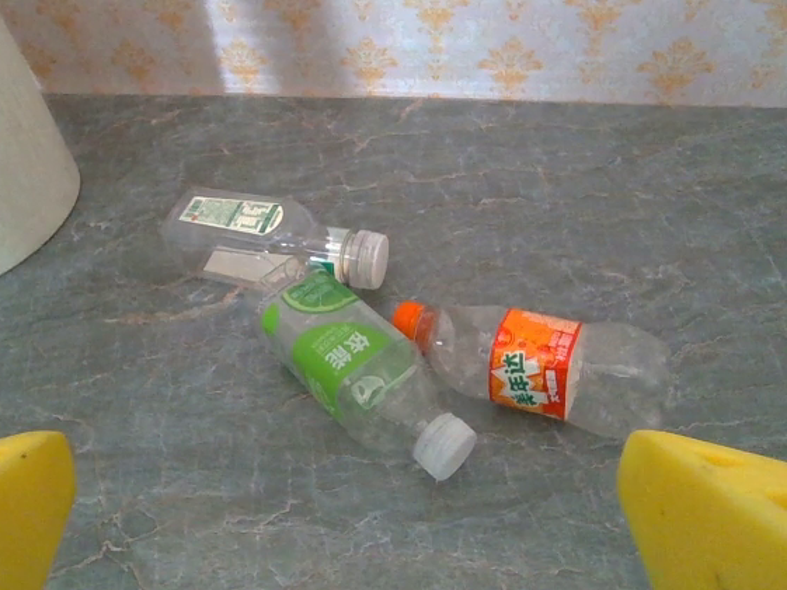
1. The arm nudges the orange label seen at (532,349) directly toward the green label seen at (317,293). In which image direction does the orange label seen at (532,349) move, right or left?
Left.
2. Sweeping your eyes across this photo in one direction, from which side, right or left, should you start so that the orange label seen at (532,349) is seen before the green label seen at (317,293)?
Right.
